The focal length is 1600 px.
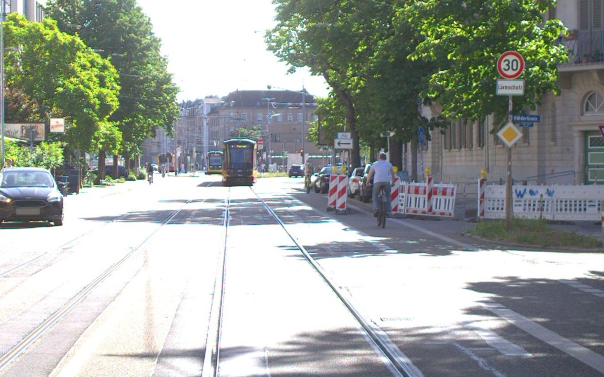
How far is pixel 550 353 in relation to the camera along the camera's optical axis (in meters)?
13.1

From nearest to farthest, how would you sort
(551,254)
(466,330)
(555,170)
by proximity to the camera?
(466,330) → (551,254) → (555,170)

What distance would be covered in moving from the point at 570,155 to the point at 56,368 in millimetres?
41660

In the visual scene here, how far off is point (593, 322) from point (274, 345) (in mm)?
4018

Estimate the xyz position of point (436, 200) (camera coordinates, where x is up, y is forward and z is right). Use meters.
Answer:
(-0.36, 49.03, 4.11)

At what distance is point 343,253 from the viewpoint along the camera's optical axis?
27819mm

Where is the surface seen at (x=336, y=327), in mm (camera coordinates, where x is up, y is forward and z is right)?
(-1310, 15091, 329)

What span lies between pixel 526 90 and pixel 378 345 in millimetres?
20812

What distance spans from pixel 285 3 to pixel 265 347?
4953 cm

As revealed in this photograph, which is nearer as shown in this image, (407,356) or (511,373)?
(511,373)

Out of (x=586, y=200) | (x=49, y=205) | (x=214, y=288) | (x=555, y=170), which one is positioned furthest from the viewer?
(x=555, y=170)

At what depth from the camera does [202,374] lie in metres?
11.7

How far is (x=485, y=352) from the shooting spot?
43.4 ft

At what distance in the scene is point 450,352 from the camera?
13.3 metres

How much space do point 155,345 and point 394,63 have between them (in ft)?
136

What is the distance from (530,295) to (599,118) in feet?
103

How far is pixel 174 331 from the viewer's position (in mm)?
14731

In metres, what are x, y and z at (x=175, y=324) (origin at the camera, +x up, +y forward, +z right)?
(-1.29, 15.25, -1.22)

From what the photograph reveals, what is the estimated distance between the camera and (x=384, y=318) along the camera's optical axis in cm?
1613

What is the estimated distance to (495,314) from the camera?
1657cm

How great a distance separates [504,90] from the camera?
35.9 m

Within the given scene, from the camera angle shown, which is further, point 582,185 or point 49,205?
point 582,185

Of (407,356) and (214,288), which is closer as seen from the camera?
(407,356)
